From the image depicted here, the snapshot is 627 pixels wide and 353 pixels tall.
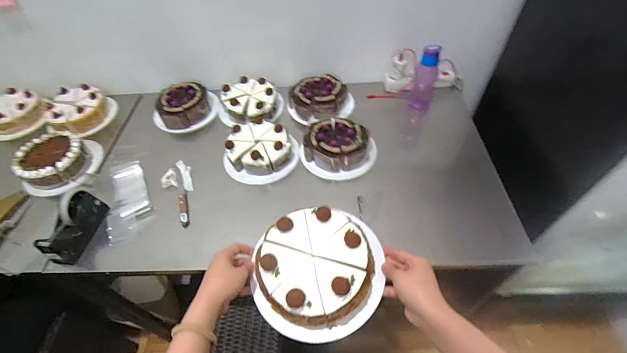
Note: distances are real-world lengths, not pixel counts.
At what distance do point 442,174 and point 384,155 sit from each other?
212 mm

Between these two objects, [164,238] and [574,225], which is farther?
[574,225]

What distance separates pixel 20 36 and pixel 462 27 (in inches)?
49.13

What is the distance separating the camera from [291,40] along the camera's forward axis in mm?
972

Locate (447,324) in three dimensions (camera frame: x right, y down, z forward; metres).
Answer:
(0.162, 0.178, 0.375)

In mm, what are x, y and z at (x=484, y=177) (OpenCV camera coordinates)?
(570, 3, 1041)

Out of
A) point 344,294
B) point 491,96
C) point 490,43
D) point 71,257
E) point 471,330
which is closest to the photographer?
point 471,330

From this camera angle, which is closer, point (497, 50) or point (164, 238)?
point (164, 238)

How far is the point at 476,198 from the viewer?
42.37 inches

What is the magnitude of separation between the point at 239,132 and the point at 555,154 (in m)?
0.882

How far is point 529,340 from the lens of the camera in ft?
4.023

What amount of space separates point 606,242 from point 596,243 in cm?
3.0

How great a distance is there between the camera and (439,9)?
86.2cm

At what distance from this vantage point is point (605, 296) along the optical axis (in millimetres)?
1066

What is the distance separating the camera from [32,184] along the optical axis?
816 mm

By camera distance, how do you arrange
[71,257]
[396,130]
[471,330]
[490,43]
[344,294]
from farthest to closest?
[396,130], [490,43], [71,257], [344,294], [471,330]

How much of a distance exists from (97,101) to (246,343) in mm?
846

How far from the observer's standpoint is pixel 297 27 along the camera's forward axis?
95.0cm

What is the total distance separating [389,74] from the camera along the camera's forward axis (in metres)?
0.991

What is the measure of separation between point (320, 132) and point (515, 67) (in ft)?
1.873

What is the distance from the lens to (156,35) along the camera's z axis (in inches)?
39.10

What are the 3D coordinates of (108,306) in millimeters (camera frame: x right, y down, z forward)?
(-623, 396, 952)

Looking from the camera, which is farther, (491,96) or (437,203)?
(437,203)
